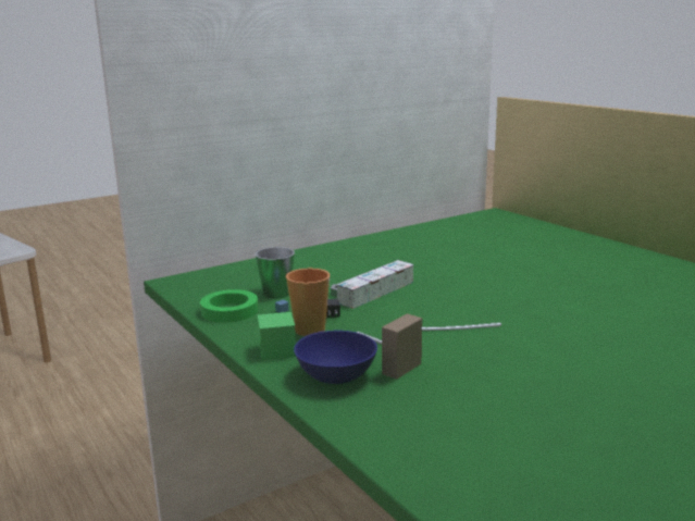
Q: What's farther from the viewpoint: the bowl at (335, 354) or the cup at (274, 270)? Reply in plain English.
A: The cup, I'd say.
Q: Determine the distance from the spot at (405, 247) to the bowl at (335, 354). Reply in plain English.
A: My estimate is 2.1 ft.
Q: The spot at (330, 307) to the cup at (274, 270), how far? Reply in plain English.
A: Estimated: 0.5 ft.
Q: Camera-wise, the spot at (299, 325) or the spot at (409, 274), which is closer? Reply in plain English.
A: The spot at (299, 325) sits closer.
